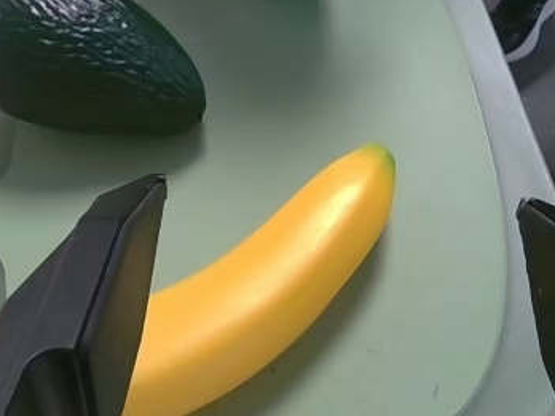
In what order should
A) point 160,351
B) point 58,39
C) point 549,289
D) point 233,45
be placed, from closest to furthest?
point 549,289
point 160,351
point 58,39
point 233,45

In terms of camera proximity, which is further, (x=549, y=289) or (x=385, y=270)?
(x=385, y=270)

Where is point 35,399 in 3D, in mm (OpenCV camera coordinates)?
(-30, 24, 80)

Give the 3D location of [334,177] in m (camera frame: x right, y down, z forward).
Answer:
(0.018, -0.010, 0.198)

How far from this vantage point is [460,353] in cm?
19.8

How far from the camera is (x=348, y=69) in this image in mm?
261

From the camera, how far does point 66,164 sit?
9.58 inches

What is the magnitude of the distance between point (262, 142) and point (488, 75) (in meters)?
0.10

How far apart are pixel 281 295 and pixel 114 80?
0.322 feet

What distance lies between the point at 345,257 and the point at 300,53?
0.11 meters

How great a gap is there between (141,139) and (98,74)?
0.123 feet

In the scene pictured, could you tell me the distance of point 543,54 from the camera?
118.6cm

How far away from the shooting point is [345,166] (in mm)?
201

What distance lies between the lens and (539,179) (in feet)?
0.76

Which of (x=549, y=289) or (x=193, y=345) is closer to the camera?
(x=549, y=289)

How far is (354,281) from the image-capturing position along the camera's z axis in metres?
0.21

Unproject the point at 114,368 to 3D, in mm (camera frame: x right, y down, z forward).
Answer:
(-24, 24, 94)

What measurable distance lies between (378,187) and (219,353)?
7.1cm

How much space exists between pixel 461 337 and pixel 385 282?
0.03 meters

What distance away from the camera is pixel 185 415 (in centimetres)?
19.2

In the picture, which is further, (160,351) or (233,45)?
(233,45)

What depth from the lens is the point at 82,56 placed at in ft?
0.70

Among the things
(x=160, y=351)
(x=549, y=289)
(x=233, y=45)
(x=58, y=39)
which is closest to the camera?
(x=549, y=289)
